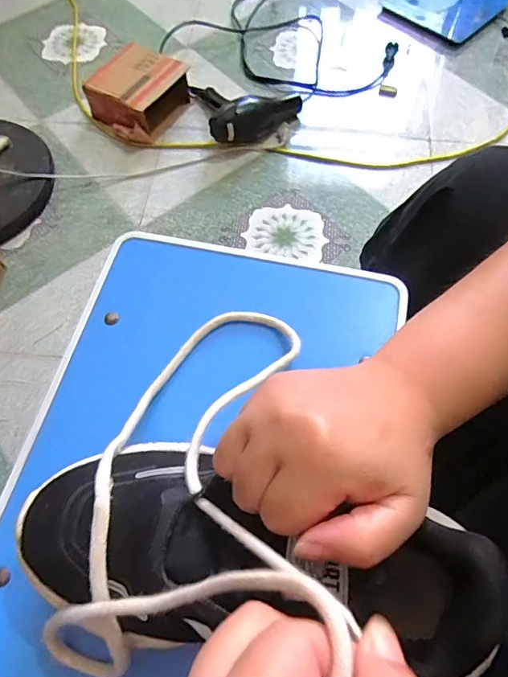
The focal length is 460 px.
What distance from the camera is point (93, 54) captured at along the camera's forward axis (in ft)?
4.112

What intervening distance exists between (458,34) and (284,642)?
1.510m

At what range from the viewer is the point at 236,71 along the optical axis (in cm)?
121.9

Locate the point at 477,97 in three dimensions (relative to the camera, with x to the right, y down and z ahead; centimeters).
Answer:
(53.8, -57.8, 113.6)

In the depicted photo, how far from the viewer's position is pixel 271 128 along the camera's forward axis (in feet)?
3.491

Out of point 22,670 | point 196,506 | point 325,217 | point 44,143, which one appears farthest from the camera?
point 44,143

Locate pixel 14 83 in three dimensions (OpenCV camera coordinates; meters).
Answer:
(-0.615, -0.654, 1.214)

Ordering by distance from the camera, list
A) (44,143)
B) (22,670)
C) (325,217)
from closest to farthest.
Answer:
1. (22,670)
2. (325,217)
3. (44,143)

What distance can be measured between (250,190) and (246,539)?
2.983ft

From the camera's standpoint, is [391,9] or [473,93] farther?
[391,9]

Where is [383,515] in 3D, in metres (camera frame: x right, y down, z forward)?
(0.051, 0.070, 0.175)

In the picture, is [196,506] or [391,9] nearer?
[196,506]

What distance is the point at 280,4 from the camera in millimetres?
1339

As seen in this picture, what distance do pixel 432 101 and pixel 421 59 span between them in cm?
21.8

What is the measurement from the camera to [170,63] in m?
1.080

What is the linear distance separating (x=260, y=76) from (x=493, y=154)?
980 mm

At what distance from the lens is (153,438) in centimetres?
28.9

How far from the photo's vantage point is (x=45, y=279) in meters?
0.932

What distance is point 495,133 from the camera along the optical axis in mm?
1078

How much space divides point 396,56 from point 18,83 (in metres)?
0.976

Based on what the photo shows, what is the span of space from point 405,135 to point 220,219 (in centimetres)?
49.0

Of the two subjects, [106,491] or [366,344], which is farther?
[366,344]

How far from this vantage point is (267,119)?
105.7 centimetres
